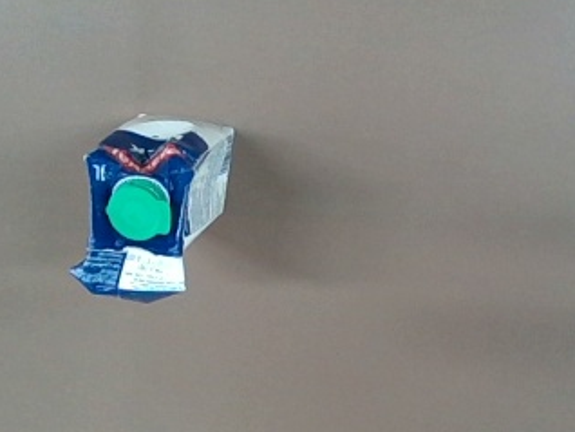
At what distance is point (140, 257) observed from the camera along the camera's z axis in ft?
1.269

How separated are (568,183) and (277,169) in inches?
9.35

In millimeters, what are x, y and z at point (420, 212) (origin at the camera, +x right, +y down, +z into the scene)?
(109, -3, 569)

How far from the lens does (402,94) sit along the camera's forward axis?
548 mm

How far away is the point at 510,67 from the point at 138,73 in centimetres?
28.9

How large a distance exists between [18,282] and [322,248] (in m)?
0.256

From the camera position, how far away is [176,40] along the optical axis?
54.7 cm

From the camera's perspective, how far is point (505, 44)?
0.535 meters

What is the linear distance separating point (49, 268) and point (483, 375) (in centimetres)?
38.2

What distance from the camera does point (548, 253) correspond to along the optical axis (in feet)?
1.877

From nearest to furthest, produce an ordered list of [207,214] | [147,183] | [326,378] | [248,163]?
1. [147,183]
2. [207,214]
3. [248,163]
4. [326,378]

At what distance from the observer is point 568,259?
1.877ft

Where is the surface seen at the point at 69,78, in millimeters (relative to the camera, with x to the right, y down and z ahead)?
(-167, -105, 558)

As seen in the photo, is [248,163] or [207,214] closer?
[207,214]

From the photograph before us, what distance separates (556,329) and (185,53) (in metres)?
0.384

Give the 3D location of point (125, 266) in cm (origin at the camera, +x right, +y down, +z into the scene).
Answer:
(-8.7, 2.8, 38.7)

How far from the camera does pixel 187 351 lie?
607 millimetres

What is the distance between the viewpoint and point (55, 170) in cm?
57.5

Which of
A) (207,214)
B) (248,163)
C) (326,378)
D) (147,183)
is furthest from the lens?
(326,378)

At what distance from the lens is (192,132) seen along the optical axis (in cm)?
45.9

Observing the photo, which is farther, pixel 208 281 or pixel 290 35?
pixel 208 281

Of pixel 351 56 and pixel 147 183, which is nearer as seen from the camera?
pixel 147 183

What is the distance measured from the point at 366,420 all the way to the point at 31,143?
0.365m
